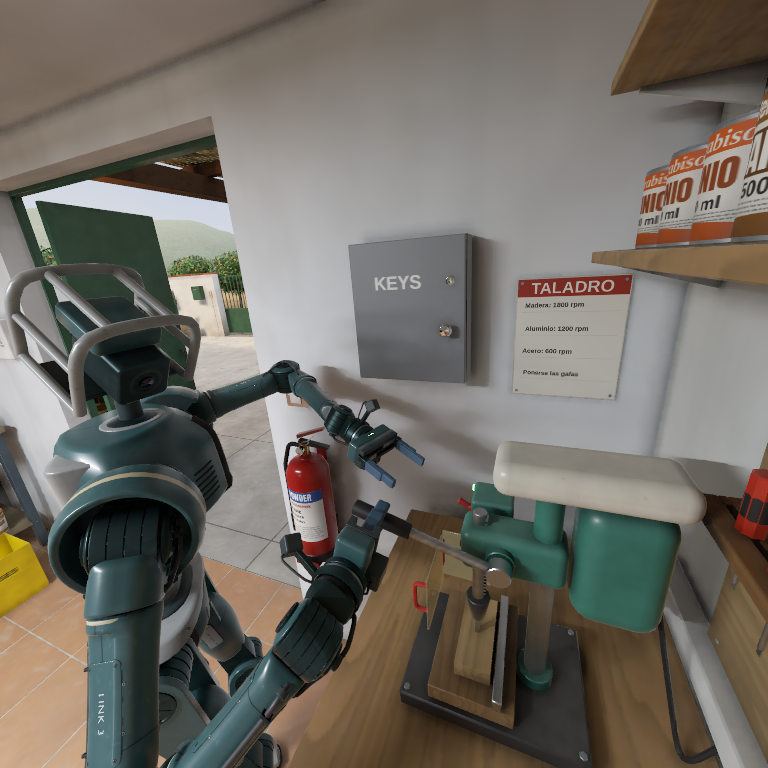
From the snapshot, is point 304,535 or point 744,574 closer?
point 744,574

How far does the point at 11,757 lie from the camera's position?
1276mm

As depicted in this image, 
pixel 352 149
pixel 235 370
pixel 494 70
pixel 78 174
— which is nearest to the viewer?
pixel 494 70

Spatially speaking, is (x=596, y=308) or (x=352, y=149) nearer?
(x=596, y=308)

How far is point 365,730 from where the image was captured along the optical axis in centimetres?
59.3

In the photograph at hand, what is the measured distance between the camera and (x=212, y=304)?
9.763 meters

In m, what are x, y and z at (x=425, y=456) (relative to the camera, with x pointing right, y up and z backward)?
(0.133, -0.233, -1.124)

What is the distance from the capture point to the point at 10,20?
0.813 metres

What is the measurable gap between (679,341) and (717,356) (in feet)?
0.574

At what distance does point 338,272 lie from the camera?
3.380 feet

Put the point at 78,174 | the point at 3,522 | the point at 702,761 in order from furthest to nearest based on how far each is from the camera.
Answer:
the point at 3,522 > the point at 78,174 > the point at 702,761

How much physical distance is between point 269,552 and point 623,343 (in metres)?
2.135

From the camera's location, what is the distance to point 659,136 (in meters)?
0.686

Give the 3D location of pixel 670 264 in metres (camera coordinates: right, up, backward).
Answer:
(0.239, 0.100, -0.292)

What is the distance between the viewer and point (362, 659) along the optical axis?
701 millimetres

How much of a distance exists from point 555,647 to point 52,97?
2.083 metres

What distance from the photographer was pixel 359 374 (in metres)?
1.116

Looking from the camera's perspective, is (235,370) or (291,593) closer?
(291,593)

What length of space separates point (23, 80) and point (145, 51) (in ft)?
1.434

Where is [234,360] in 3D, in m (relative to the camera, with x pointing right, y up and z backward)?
(-3.015, 0.474, -7.056)

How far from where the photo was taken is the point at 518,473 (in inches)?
18.57

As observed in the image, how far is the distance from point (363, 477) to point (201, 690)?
674mm

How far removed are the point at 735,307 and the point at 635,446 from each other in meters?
0.429
